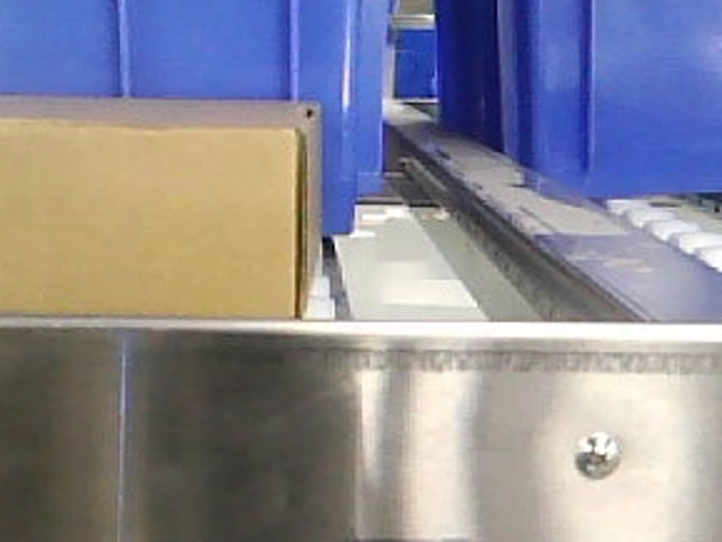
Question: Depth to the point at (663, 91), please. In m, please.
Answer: It's about 0.642 m away.

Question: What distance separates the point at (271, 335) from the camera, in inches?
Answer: Looks like 9.4 in.

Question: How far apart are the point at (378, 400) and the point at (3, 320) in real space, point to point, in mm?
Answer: My estimate is 75 mm.

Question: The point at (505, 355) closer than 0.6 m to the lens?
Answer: yes

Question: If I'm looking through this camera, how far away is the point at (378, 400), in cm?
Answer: 24.2 cm from the camera.

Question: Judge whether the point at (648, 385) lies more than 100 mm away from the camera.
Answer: yes

